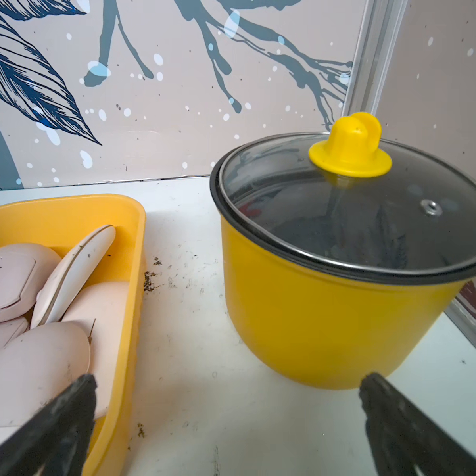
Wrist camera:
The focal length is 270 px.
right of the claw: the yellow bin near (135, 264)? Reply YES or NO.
NO
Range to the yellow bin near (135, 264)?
roughly 0.195 m
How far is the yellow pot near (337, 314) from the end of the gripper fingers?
roughly 0.067 m
